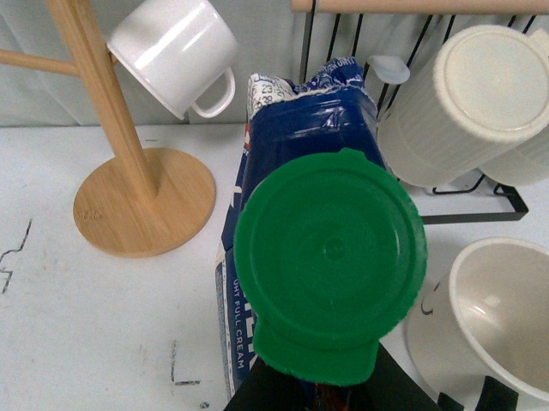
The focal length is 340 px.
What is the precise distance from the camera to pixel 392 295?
0.184 ft

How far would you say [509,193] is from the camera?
0.344 meters

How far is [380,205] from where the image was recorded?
0.189ft

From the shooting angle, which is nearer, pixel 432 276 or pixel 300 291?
pixel 300 291

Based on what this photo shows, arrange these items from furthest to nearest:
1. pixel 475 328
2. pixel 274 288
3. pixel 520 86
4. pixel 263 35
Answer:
pixel 263 35 → pixel 475 328 → pixel 520 86 → pixel 274 288

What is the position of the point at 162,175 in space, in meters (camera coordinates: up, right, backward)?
(0.033, -0.107, -0.327)

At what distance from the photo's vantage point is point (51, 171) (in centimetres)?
34.2

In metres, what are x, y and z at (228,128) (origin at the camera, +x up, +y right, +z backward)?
(0.093, -0.052, -0.390)

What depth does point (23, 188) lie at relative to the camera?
1.075 feet

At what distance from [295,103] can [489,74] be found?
17.4cm

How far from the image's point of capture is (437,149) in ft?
0.712

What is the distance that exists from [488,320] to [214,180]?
26.6cm

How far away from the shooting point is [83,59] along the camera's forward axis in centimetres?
20.0

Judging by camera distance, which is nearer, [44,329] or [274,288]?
[274,288]

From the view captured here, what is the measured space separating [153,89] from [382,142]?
0.565ft

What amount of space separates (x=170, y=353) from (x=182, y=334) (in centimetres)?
1.5

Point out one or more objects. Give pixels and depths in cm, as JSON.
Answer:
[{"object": "wooden mug tree", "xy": [129, 171], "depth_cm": 27.6}, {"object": "small white mug", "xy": [176, 51], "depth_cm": 21.0}]

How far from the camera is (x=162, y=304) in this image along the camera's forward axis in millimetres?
264
